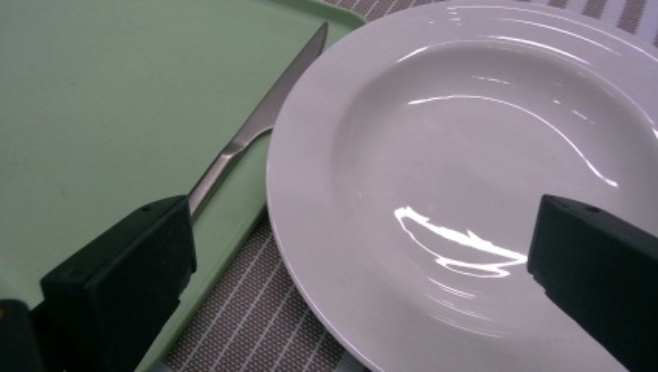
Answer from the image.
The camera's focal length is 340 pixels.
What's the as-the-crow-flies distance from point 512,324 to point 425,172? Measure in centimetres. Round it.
8 centimetres.

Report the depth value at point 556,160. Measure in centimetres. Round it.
18 centimetres.

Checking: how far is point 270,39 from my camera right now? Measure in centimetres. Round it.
25 centimetres.

